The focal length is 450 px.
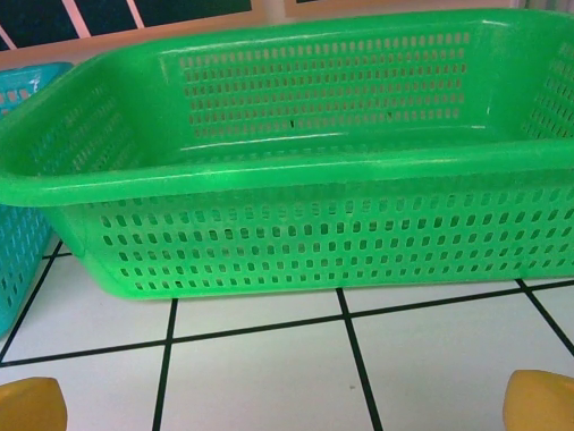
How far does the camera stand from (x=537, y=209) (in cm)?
20.3

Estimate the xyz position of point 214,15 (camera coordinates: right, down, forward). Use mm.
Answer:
(-69, -191, 432)

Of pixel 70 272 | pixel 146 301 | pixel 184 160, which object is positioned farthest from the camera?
pixel 184 160

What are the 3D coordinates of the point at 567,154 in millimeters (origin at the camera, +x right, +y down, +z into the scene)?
(102, -22, 167)

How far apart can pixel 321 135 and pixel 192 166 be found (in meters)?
0.248

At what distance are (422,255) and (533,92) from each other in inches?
8.45

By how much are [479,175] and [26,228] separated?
0.872ft

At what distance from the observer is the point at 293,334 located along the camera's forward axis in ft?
0.786

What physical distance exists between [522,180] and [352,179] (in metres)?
0.075

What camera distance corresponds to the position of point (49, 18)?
0.419 m

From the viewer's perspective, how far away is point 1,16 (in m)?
0.413

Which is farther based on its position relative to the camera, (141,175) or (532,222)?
(532,222)

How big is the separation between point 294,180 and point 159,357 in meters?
0.133

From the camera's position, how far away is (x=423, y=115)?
0.400 metres

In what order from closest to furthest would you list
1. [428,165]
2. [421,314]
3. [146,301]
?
1. [428,165]
2. [421,314]
3. [146,301]

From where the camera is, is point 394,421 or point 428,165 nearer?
point 428,165

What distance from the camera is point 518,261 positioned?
0.768 feet

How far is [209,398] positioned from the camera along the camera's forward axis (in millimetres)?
211

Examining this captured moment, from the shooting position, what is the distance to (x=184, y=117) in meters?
0.393

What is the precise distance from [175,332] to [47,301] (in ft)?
0.327

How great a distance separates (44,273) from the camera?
30.7cm

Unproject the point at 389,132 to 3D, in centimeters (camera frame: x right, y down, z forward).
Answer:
(9.0, -7.3, 39.9)

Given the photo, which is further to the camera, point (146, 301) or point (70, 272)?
point (70, 272)
